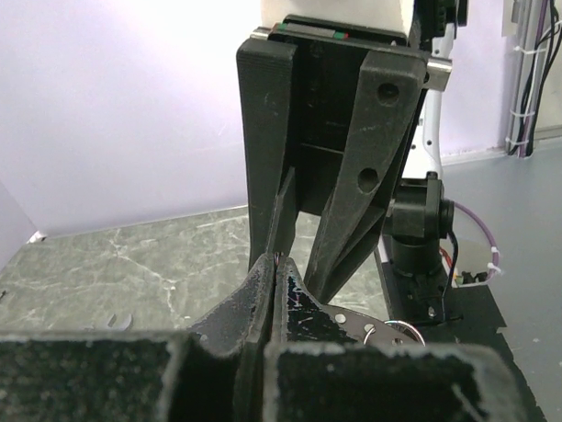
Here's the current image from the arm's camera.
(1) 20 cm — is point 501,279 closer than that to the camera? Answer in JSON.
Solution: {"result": false}
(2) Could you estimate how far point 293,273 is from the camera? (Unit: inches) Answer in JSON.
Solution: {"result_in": 4.7}
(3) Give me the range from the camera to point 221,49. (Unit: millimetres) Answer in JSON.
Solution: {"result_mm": 664}
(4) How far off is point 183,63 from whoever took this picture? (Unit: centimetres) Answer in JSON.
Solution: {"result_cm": 68.0}
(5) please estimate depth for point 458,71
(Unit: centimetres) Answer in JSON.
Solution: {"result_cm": 67.2}
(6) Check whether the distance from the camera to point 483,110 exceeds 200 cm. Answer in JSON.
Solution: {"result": false}
